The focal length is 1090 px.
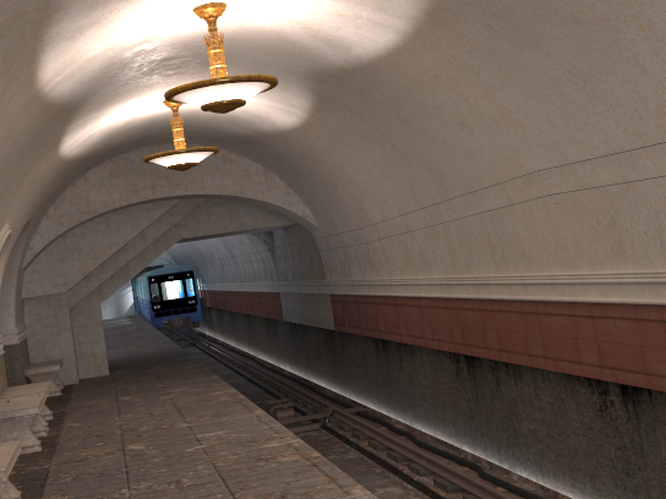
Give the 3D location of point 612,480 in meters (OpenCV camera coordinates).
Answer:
(2.47, 2.04, 9.97)

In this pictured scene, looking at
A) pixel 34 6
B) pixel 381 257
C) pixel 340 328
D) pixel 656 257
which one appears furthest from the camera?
pixel 340 328

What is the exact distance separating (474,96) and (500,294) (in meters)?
2.62

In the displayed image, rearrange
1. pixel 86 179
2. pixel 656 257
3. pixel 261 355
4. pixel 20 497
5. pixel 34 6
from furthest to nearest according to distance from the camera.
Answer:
pixel 261 355, pixel 86 179, pixel 20 497, pixel 656 257, pixel 34 6

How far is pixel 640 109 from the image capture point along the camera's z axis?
770cm

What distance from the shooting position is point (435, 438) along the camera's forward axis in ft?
49.2

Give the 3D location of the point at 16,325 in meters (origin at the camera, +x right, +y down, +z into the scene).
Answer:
(-5.25, 1.27, 17.82)

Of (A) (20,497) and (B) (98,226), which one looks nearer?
(A) (20,497)

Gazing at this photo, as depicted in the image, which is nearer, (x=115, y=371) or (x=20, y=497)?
(x=20, y=497)

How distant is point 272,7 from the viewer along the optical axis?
9641 millimetres

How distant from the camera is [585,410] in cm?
1029

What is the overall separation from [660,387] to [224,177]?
11.5 metres

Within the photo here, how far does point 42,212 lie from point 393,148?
7.10 metres

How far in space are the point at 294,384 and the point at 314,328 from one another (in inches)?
74.4

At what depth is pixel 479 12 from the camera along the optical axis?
8317 mm

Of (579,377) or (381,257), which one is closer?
(579,377)

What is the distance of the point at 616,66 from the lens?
7.59 m

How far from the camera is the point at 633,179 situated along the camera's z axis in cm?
829

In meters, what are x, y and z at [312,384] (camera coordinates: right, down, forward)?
(-0.44, 2.88, 23.46)

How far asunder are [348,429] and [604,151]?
30.3 ft

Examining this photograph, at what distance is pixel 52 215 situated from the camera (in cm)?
1834

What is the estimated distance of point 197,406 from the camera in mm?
14029

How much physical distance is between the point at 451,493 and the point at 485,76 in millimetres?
4851
